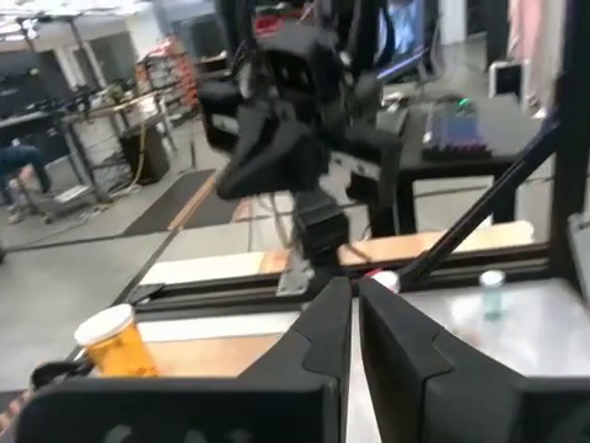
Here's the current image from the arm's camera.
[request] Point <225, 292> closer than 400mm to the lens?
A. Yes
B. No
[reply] B
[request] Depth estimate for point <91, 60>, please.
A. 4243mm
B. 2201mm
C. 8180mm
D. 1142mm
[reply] A
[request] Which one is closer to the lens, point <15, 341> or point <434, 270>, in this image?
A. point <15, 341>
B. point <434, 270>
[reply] B
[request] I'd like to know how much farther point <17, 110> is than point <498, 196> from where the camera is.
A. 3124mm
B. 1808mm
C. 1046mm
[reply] A
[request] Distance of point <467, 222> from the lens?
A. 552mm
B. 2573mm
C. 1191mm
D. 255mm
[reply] A
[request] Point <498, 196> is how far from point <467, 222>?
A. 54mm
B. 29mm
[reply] A
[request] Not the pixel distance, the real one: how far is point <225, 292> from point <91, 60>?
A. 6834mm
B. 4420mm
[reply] B
